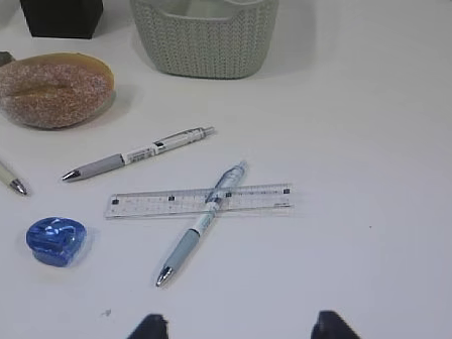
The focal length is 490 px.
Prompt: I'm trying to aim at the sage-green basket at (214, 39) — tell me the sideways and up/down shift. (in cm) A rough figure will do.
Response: 1 centimetre to the left / 3 centimetres up

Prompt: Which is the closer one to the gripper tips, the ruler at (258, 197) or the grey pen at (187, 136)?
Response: the ruler

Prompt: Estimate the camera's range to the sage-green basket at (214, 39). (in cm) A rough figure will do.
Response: 50 centimetres

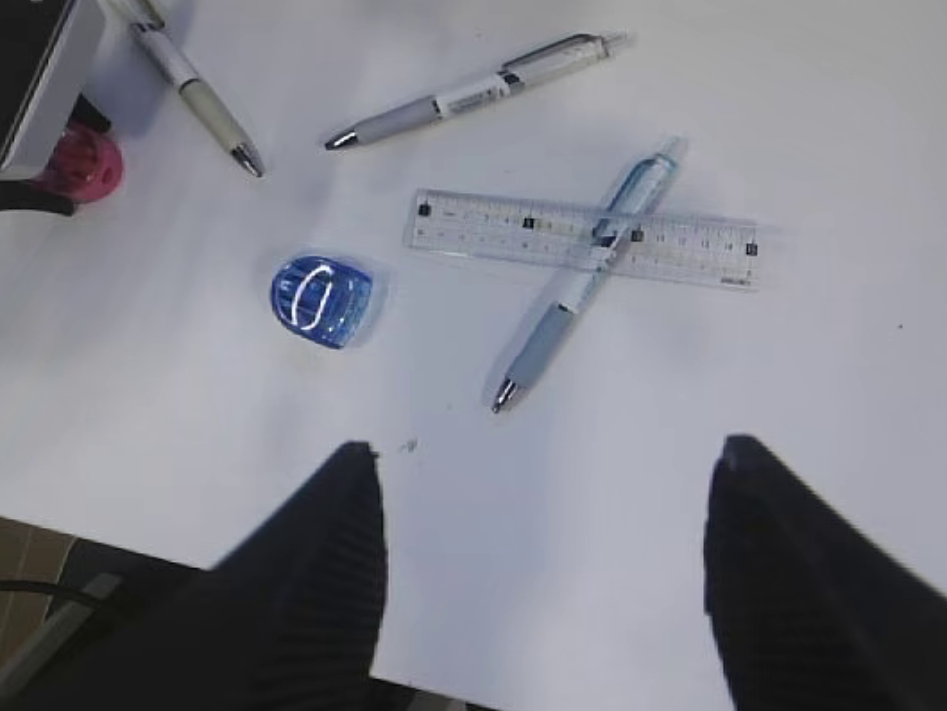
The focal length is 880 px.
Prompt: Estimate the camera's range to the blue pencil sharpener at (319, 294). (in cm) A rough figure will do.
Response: 38 centimetres

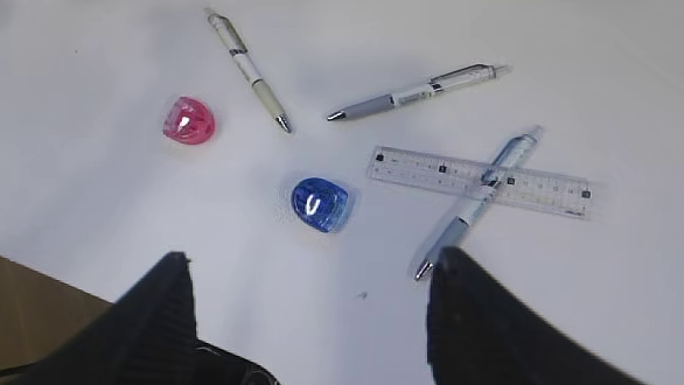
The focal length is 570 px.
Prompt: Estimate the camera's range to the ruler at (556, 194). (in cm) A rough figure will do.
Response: 41 centimetres

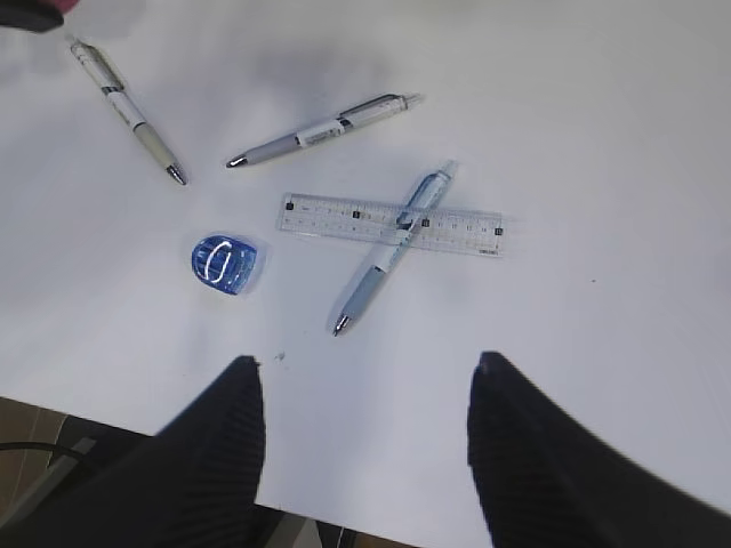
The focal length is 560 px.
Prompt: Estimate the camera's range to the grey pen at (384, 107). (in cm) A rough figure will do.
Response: 41 centimetres

